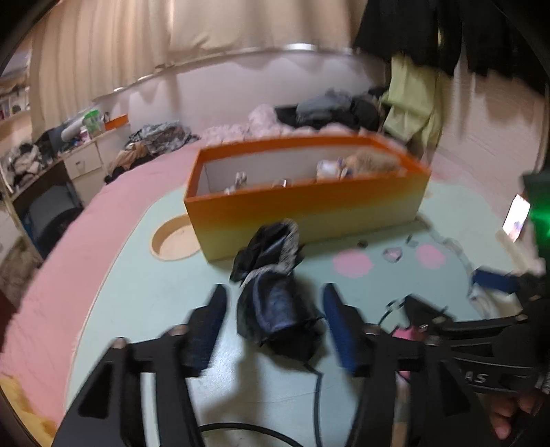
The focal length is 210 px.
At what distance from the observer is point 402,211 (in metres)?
0.20

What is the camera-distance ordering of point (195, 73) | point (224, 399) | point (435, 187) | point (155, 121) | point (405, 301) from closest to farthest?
point (224, 399) → point (405, 301) → point (435, 187) → point (195, 73) → point (155, 121)

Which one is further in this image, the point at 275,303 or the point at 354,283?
the point at 354,283

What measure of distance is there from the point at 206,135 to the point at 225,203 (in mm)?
1103

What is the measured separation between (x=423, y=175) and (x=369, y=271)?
12.1cm

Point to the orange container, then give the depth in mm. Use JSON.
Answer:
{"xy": [309, 203], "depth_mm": 169}

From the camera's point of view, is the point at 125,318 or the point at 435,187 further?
the point at 435,187

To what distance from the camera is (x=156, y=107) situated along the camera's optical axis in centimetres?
109.0

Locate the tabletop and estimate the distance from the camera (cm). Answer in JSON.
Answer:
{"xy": [144, 296], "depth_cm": 15.9}

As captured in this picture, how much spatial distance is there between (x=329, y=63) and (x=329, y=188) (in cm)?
137.2

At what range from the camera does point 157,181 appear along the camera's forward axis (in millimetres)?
823

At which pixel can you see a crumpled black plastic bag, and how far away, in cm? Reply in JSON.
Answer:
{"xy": [275, 292], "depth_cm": 11.3}

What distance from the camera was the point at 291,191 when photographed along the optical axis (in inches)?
6.21

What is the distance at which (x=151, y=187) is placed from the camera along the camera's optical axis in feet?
2.57

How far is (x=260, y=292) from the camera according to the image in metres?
0.11

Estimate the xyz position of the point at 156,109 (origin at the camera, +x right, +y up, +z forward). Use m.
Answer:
(-0.809, 0.852, 1.099)

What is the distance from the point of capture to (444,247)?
0.595 feet

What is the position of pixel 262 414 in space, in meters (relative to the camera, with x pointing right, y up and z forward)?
(-0.007, -0.106, 0.091)

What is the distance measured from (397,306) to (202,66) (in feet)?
4.92

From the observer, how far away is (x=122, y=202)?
2.346 feet
